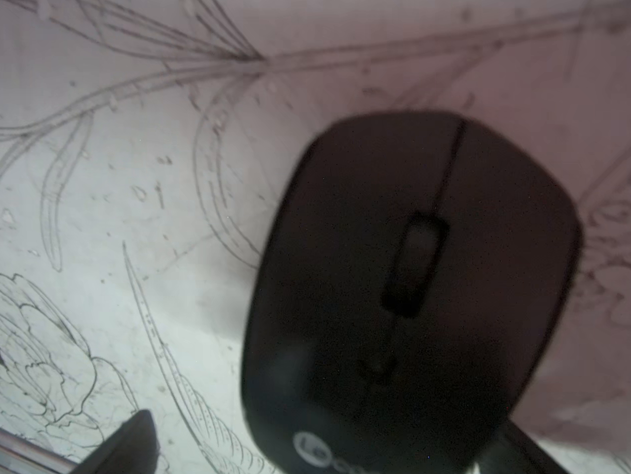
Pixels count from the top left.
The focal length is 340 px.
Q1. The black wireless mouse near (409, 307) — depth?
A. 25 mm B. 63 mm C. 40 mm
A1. B

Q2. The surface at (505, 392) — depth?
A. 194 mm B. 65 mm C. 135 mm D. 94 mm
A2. B

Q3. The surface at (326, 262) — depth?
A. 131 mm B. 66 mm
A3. B

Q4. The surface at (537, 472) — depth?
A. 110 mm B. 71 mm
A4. B

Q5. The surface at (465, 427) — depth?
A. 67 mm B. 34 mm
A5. A

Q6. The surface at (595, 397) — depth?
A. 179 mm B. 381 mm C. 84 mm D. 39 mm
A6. C

